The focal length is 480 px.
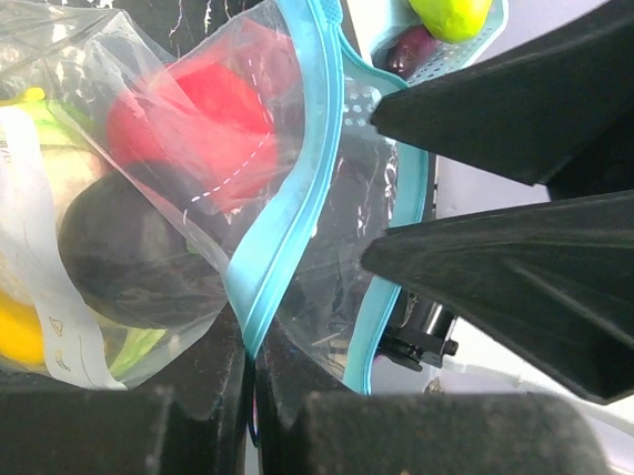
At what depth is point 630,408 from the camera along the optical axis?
0.400 m

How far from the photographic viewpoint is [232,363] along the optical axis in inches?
3.62

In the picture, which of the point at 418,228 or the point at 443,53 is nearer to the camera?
the point at 418,228

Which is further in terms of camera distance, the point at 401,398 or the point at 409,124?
the point at 409,124

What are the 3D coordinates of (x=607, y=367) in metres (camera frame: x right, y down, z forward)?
(0.082, 0.037, 0.146)

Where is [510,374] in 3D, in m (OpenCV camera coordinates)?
(0.168, 0.121, 0.440)

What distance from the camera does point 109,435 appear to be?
0.030 m

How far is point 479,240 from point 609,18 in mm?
94

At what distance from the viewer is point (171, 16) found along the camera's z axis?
1.178 feet

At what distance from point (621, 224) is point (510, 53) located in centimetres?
8.4

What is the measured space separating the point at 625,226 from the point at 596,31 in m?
0.080

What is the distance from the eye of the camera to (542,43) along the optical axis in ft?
0.563

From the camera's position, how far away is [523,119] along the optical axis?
183 mm

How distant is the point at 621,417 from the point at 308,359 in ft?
1.326

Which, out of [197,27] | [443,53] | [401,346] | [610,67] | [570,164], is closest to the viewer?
[610,67]

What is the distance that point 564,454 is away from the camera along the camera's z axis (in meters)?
0.033

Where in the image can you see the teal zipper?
(283, 204)

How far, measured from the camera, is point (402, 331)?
18.46 inches
